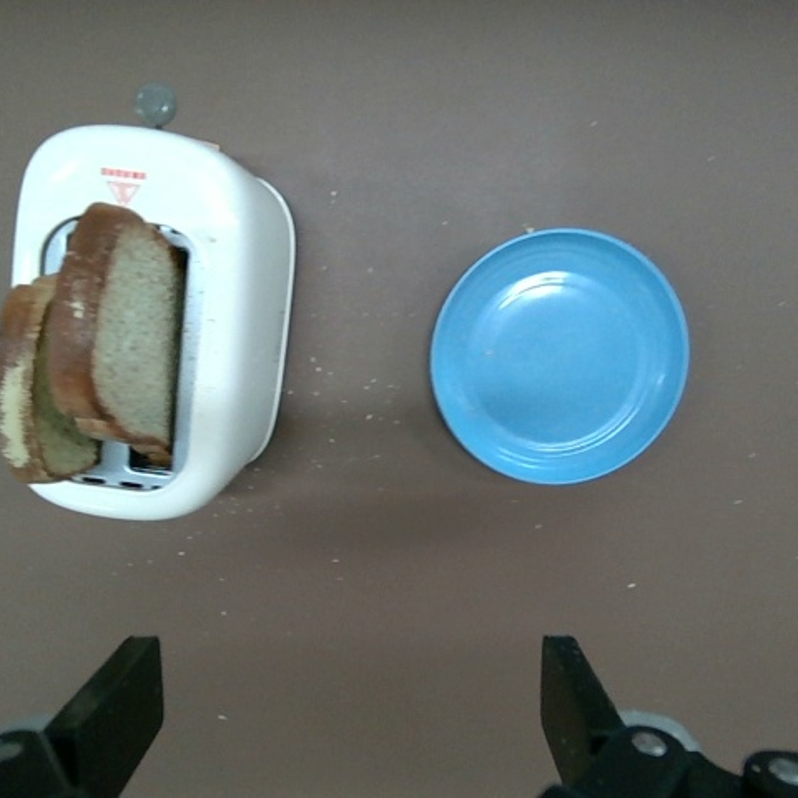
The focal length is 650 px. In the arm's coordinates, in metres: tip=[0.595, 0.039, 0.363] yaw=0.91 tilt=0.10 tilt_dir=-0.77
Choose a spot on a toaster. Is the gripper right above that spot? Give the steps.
Toaster: pixel (231, 300)
Spot straight below the gripper: (386, 397)
Gap right in the image ~ -0.081 m
Gap up in the image ~ 0.084 m
Image right, in the arm's axes = (cos(yaw), sin(yaw)) = (cos(0.91), sin(0.91)) = (0.614, 0.790)
Image up, in the arm's axes = (-sin(yaw), cos(yaw)) = (-0.790, 0.614)
Move = gap right * image right + gap up * image up = -0.081 * (0.614, 0.790) + 0.084 * (-0.790, 0.614) = (-0.116, -0.012) m
Target = tip + move = (0.595, 0.039) + (-0.116, -0.012) = (0.479, 0.027) m
Distance to move = sqrt((-0.116)**2 + (-0.012)**2) = 0.117 m
Lined up (within 0.02 m)? 0.117 >= 0.02, so no
